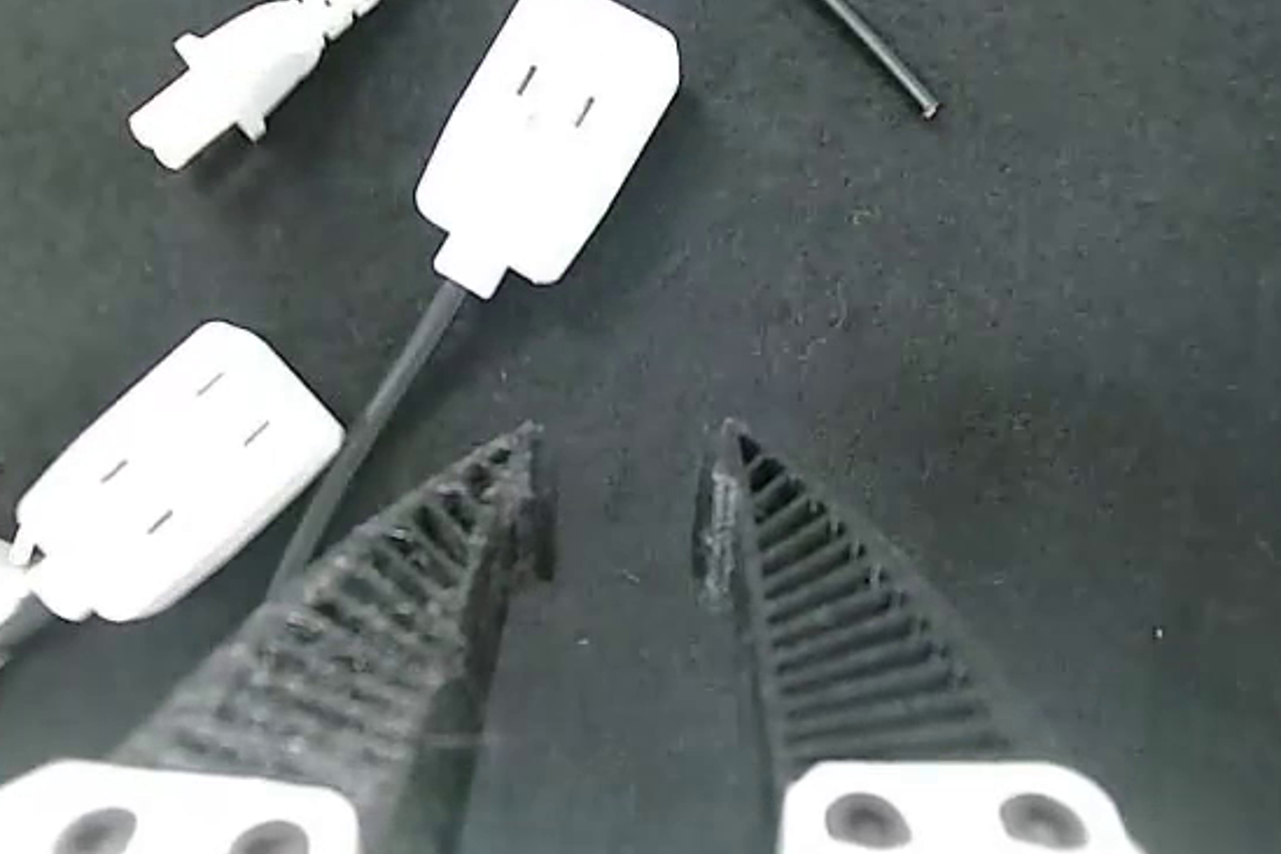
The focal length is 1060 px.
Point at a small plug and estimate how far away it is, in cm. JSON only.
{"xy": [248, 66], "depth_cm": 19.3}
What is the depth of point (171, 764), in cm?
8.1
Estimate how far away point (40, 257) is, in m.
0.209
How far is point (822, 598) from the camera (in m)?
0.107
